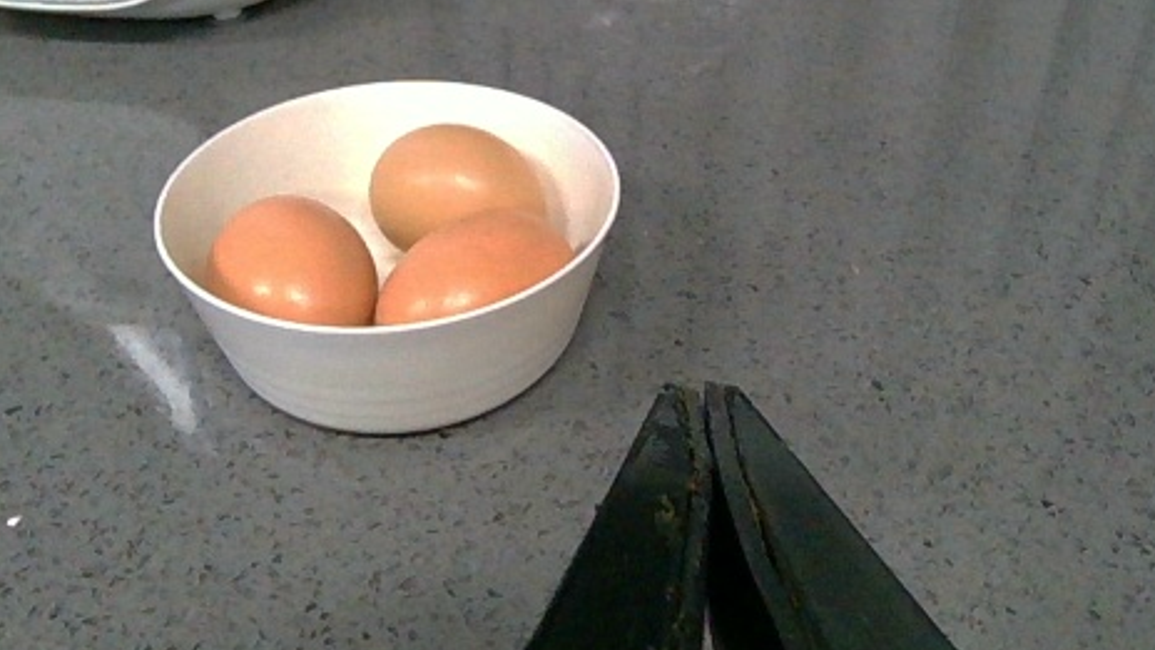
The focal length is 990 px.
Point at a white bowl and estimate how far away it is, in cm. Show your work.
Position in the image: (436, 372)
Edge pixels: (160, 256), (598, 256)
Apparent span = 598 - 160 = 438 px
Actual span ≈ 10.5 cm
Depth = focal length * actual span / apparent span = 990 * 10.5 / 438 = 23.7 cm
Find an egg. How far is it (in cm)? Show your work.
Position in the image: (287, 260)
Edge pixels: (217, 239), (377, 278)
Apparent span = sqrt((377 - 217)^2 + (278 - 239)^2) = 165 px
Actual span ≈ 4.2 cm
Depth = focal length * actual span / apparent span = 990 * 4.2 / 165 = 25.2 cm
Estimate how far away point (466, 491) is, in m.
0.236
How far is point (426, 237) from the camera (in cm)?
25.2
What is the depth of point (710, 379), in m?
0.270
